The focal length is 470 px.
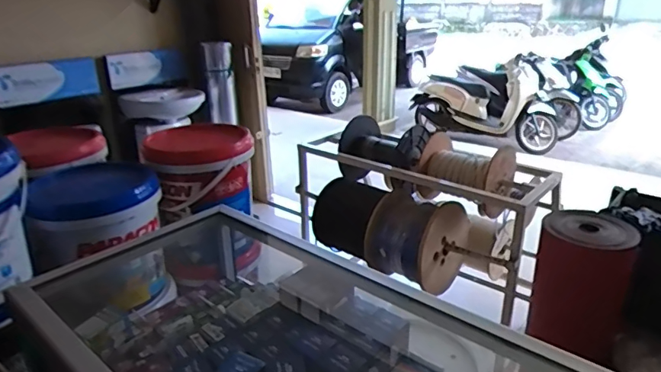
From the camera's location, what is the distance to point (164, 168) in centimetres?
133.7

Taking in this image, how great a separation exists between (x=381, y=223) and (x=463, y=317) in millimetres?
1196

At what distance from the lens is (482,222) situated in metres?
2.300

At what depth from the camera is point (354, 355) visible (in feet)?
2.130

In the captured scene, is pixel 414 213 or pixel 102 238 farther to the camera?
pixel 414 213

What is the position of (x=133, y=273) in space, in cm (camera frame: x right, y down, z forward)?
(-50.0, 22.2, 119.6)

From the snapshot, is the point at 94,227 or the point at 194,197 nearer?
the point at 94,227

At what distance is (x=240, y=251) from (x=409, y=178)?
75.3 cm

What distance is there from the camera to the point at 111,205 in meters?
1.114

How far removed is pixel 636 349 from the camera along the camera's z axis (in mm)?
1333

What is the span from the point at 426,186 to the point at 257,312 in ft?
4.133

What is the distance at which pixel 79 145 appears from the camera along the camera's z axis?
4.670 feet

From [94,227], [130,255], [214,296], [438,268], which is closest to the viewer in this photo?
[130,255]

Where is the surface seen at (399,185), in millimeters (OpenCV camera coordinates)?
(288, -2, 1938)

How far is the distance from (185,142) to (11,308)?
63.2cm

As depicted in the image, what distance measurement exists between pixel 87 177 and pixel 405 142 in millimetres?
1188

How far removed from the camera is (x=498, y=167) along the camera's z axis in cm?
170.8

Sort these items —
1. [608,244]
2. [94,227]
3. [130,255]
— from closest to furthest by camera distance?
[130,255]
[94,227]
[608,244]

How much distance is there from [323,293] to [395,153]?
1321mm

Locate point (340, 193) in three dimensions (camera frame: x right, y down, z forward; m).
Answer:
(0.044, 0.032, 2.057)

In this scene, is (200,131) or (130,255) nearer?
(130,255)

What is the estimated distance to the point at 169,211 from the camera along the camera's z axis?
1.343 metres

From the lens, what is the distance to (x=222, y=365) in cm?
64.7
